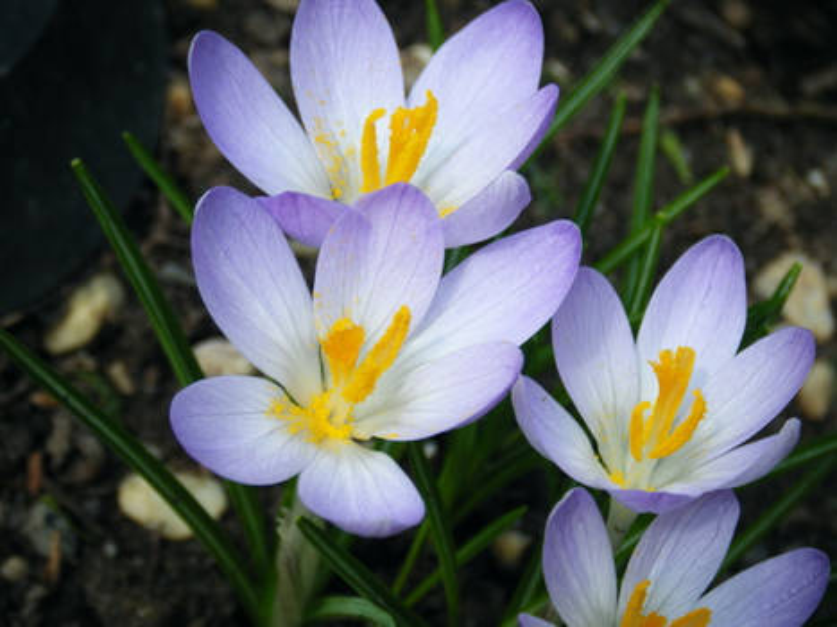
1. would the crocus flower located at (357, 346) be more than 20cm across
No.
2. How far is the yellow stamen located at (667, 409) to the small pebble located at (160, 509) (centimetres)? A rough figure will do.
About 11cm.
3. real length of the small pebble located at (160, 509) (centimetres)? A rough figure will do.
About 2cm.
